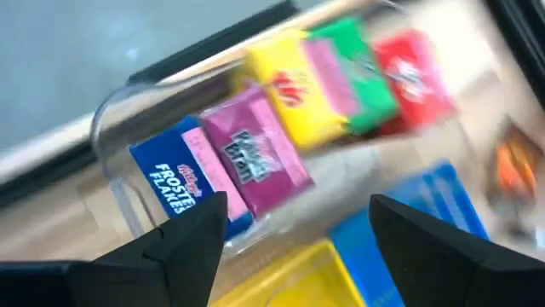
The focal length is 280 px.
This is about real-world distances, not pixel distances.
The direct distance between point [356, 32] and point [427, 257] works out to 6 inches.
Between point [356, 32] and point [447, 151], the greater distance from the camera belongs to point [447, 151].
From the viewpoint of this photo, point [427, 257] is 3 inches away.
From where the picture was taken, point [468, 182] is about 14 inches away.
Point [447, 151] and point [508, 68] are 7 inches apart.
